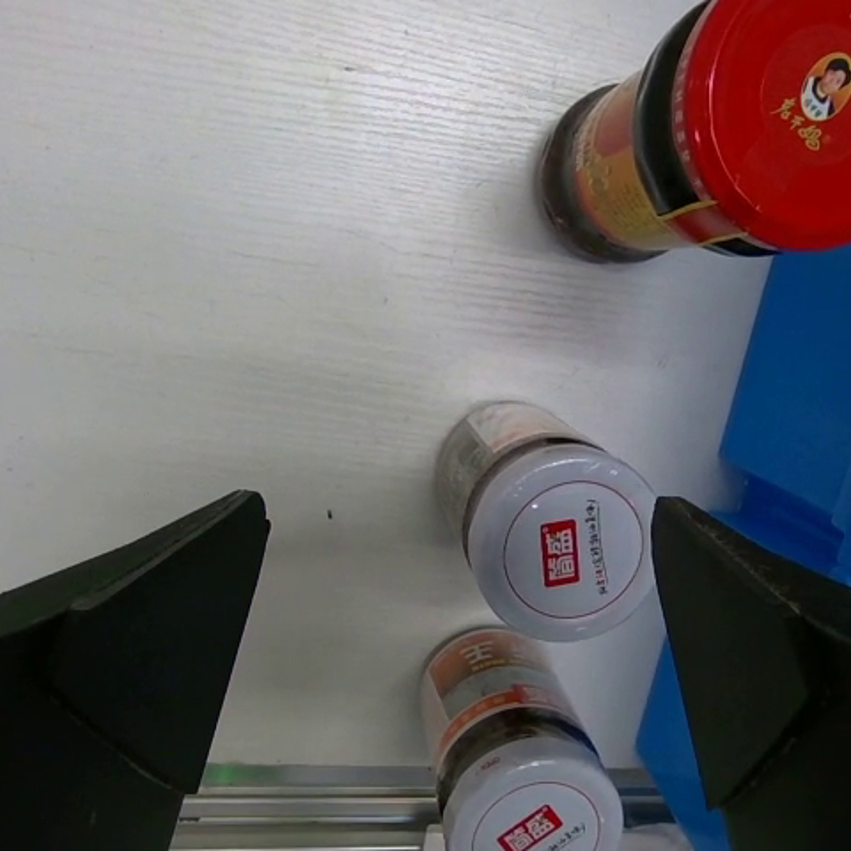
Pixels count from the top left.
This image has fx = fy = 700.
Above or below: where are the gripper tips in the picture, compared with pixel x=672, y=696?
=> The gripper tips appear above pixel x=672, y=696 in the picture.
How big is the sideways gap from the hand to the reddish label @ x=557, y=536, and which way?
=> Maybe 2.8 centimetres to the right.
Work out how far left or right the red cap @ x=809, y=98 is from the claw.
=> For the red cap @ x=809, y=98: 7.9 centimetres to the right.
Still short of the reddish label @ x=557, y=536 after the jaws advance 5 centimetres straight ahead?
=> No.
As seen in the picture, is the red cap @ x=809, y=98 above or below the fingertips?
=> The red cap @ x=809, y=98 appears above the fingertips in the picture.
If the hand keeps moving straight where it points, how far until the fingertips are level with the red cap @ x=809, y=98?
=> The red cap @ x=809, y=98 is 7.5 centimetres ahead.
